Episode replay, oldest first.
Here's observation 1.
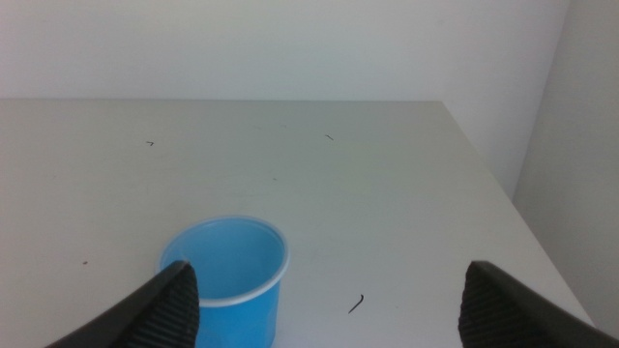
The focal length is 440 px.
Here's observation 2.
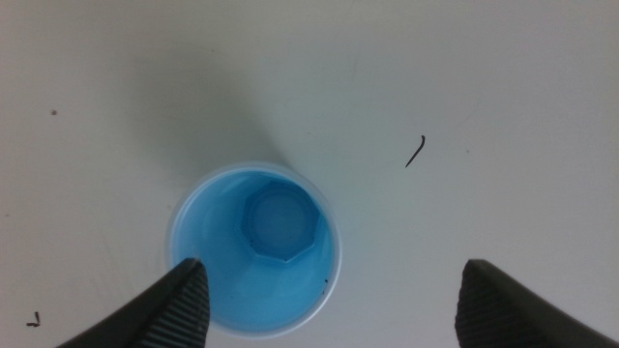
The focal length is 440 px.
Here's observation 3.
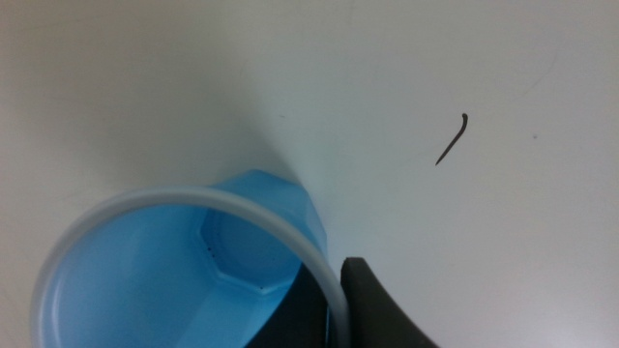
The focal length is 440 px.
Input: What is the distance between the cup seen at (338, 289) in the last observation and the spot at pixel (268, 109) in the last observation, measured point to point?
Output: 72 mm
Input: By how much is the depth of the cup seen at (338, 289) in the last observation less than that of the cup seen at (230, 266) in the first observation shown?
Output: 176 mm
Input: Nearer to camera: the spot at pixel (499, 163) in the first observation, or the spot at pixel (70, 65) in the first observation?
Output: the spot at pixel (70, 65) in the first observation
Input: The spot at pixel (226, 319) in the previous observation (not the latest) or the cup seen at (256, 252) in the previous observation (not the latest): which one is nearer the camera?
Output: the spot at pixel (226, 319) in the previous observation (not the latest)
